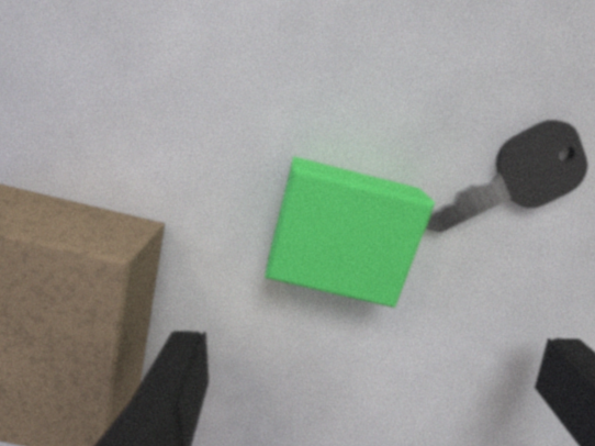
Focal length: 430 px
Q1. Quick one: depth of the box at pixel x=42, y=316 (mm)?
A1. Roughly 99 millimeters from the viewpoint.

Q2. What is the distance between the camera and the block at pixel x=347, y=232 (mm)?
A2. The block at pixel x=347, y=232 sits about 105 millimeters away.

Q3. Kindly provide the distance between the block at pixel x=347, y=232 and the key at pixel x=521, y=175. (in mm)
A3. Best guess: 49 millimeters.

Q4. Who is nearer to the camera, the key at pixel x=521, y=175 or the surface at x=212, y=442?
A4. The key at pixel x=521, y=175 sits closer.

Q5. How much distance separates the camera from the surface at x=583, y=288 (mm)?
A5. It's roughly 127 millimeters from the lens.

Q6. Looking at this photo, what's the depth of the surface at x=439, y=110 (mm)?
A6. Maybe 111 millimeters.

